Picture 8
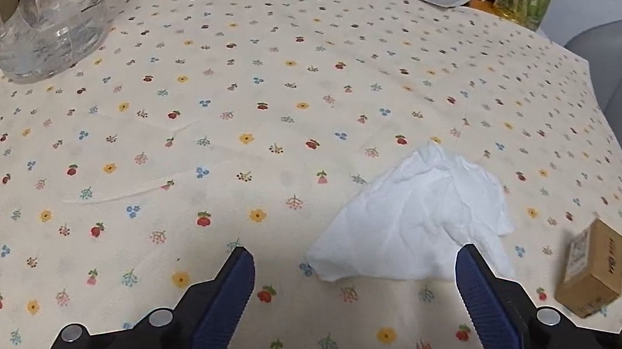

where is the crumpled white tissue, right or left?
right
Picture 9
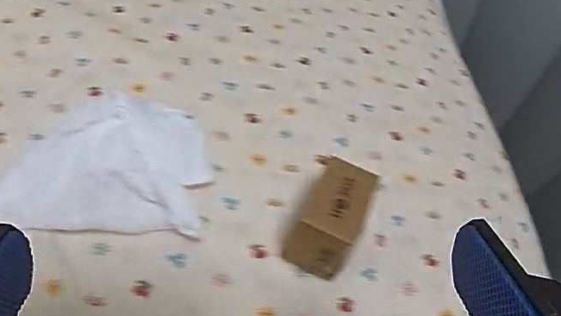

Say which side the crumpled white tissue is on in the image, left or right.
left
